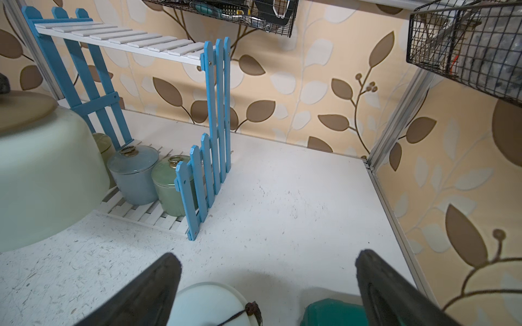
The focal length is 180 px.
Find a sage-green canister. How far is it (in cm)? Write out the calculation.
Location: (164, 170)
Edge pixels: (166, 212), (171, 156)
Span in pixels = √((171 - 166)² + (212 - 156)²) = 56 px
Actual span ≈ 10.4 cm
Distance = focal length × actual span / span in pixels = 180 × 10.4 / 56 = 33.4 cm
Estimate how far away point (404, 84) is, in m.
0.524
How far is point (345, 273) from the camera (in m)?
0.342
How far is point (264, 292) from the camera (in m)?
0.301
